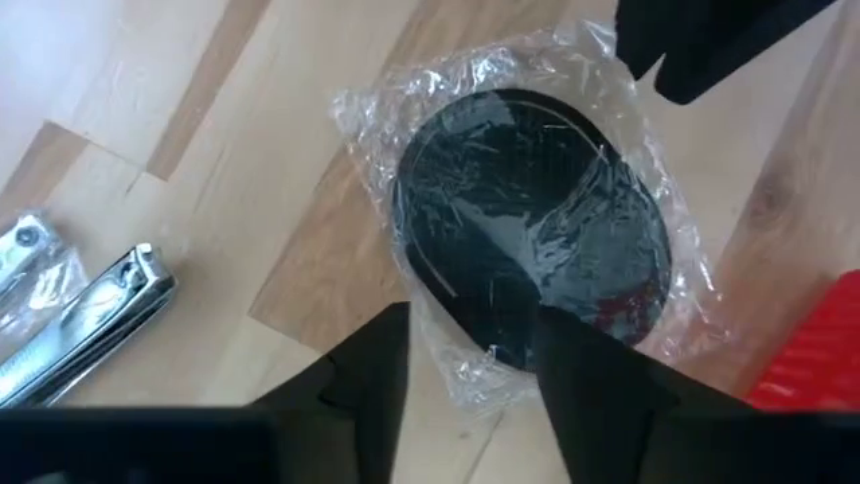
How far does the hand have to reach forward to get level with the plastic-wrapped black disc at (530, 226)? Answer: About 3.8cm along the axis.
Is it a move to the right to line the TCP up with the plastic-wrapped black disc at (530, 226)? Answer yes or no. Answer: yes
